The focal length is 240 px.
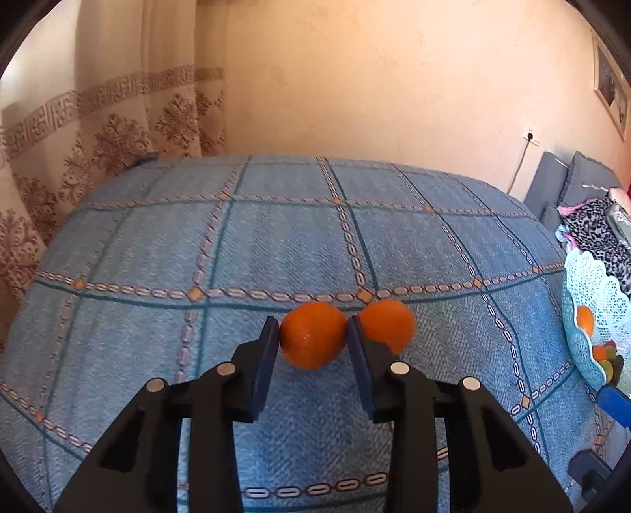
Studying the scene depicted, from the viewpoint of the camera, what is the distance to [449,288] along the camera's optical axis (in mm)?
192

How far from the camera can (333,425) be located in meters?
0.112

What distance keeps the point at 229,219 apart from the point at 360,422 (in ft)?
0.656

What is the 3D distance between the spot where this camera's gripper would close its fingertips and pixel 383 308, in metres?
0.045

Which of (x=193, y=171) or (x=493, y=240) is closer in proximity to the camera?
(x=493, y=240)

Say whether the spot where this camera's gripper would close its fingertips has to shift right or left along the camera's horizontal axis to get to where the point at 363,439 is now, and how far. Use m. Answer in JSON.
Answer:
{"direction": "right", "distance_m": 0.028}

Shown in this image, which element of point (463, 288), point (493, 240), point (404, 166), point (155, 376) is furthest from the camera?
point (404, 166)

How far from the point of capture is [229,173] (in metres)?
0.300

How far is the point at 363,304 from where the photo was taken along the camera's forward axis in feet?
0.572

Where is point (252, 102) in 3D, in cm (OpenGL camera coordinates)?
(-23.2, 60.5, -76.5)

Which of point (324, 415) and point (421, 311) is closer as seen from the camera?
point (324, 415)

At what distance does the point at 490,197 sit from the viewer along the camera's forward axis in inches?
13.71

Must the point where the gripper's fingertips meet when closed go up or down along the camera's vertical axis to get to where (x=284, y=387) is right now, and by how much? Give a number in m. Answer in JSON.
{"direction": "down", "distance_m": 0.038}

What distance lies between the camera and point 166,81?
1.197 feet

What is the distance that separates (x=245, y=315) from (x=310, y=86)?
902mm

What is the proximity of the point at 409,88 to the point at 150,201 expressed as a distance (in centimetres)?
98.0

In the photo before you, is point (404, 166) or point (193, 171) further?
point (404, 166)

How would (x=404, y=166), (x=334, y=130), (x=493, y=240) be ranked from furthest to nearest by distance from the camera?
1. (x=334, y=130)
2. (x=404, y=166)
3. (x=493, y=240)

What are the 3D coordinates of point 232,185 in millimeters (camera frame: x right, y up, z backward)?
(-96, 91, -271)

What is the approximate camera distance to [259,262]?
187mm

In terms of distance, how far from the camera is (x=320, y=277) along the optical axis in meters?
0.187

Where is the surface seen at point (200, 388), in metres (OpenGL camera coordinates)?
(-0.036, -0.041, -0.064)

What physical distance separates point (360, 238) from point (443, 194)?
8.24 inches

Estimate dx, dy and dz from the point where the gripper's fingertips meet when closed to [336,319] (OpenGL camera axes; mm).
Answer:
(12, 6, 13)

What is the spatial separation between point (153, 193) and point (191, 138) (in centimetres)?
35.2

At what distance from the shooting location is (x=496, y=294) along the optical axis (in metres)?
0.192

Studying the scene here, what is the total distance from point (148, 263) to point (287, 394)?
6.02 inches
